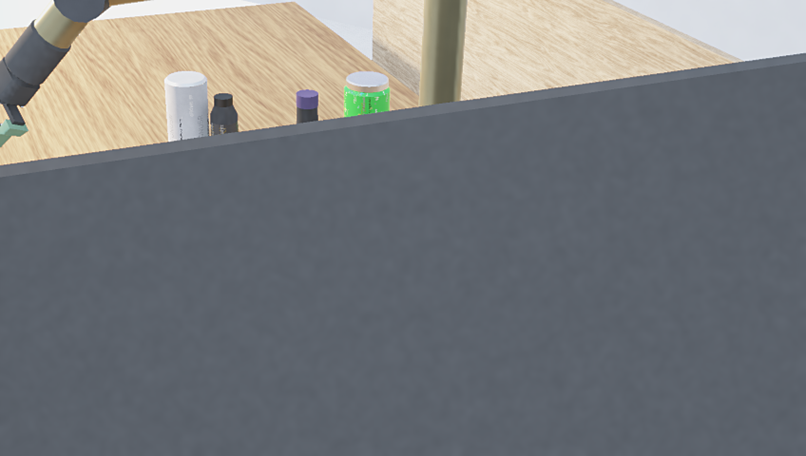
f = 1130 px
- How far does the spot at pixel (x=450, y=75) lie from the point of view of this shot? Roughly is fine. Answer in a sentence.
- From the viewpoint of this photo, the spot at pixel (x=450, y=75) is 1.2 m away.
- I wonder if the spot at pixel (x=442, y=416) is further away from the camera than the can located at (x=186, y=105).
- No.
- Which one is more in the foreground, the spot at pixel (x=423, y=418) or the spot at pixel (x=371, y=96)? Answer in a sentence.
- Of the spot at pixel (x=423, y=418) and the spot at pixel (x=371, y=96), the lower depth value goes to the spot at pixel (x=423, y=418).
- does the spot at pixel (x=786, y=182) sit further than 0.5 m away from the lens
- Yes.
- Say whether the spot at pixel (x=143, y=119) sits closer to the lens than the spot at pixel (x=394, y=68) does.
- Yes.
